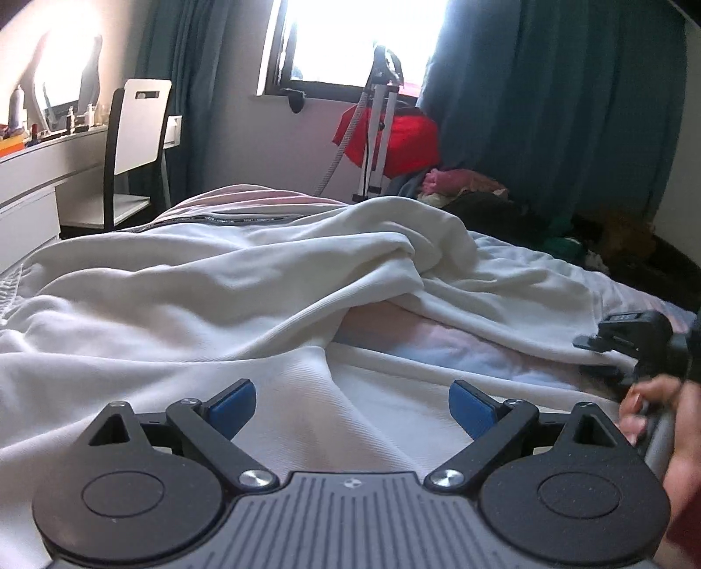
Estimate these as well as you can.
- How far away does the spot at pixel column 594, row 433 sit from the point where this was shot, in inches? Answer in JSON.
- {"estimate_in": 2.8}
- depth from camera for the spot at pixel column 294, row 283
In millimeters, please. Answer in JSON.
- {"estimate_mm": 300}
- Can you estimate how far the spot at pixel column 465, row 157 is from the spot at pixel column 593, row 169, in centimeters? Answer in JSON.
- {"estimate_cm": 79.1}
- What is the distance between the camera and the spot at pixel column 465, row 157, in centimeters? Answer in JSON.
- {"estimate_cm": 148.1}
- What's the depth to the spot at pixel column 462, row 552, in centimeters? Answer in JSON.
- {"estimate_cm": 3.9}
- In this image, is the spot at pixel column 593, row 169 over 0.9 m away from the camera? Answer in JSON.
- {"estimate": true}
